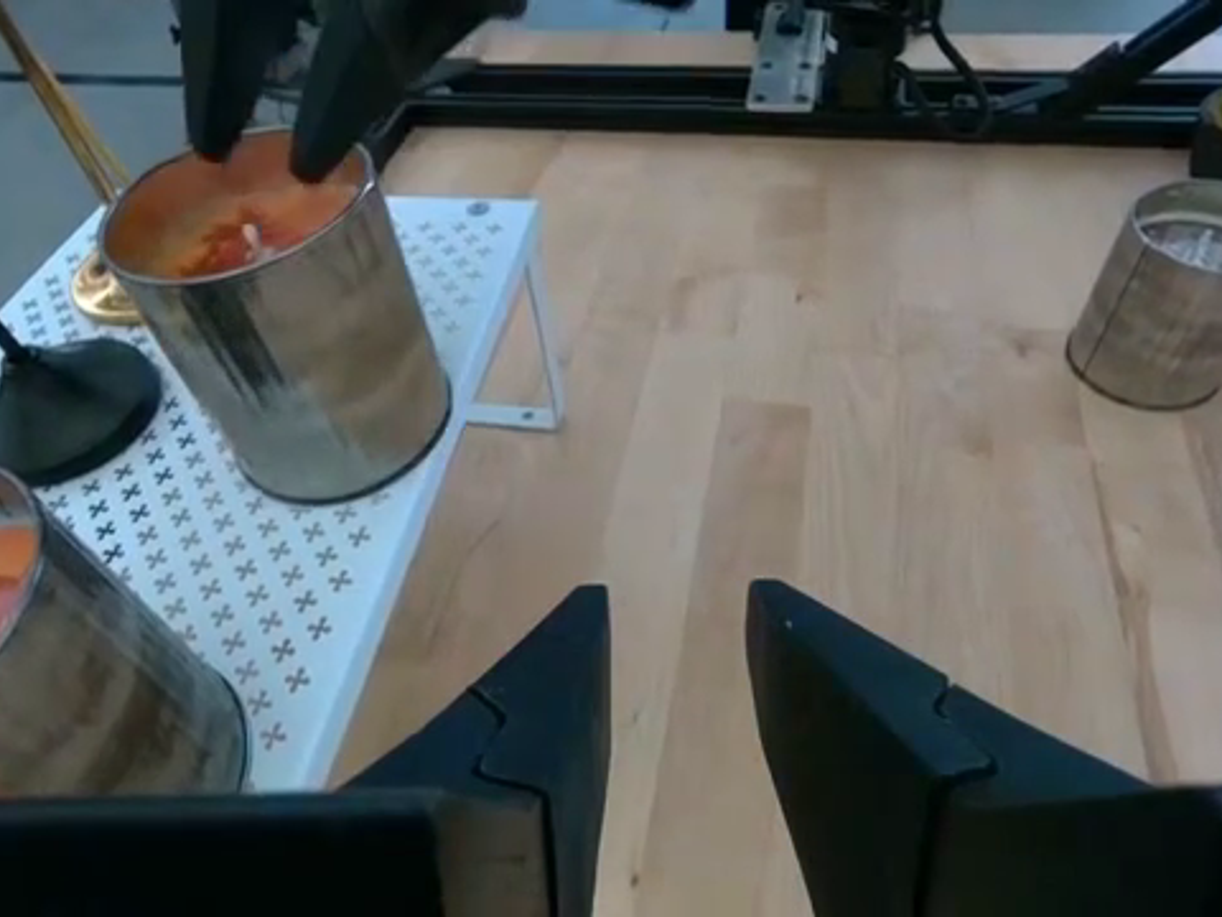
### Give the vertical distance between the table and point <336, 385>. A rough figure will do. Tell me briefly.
Its height is 19 centimetres.

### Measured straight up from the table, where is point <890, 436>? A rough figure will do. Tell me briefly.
Its height is 0 centimetres.

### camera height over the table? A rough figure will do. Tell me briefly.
The camera is at 34 centimetres.

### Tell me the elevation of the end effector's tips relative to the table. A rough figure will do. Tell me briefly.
The tips are 24 centimetres up.

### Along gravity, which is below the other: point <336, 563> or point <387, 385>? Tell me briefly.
Point <336, 563> is lower.

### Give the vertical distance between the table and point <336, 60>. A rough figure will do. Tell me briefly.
Its height is 26 centimetres.

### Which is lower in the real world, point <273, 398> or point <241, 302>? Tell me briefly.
It's point <273, 398>.

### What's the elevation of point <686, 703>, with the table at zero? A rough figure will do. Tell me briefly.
It's 0 centimetres up.

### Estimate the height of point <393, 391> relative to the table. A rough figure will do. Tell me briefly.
It's 17 centimetres up.

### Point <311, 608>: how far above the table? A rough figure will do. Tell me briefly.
Its height is 14 centimetres.

